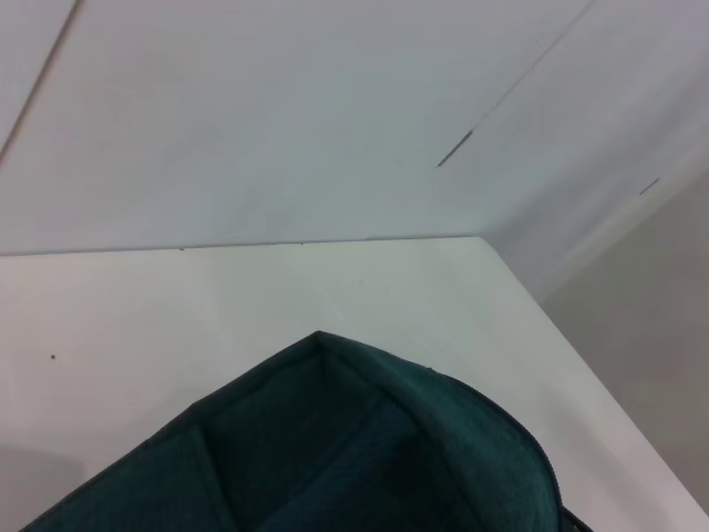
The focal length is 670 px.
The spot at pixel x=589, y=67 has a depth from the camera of 61.6 cm.
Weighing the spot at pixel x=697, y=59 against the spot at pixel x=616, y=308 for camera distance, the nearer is the spot at pixel x=697, y=59.
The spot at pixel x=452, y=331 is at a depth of 65.6 cm.
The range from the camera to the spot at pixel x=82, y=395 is 35.5 cm.
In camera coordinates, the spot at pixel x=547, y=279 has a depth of 145.5 cm.
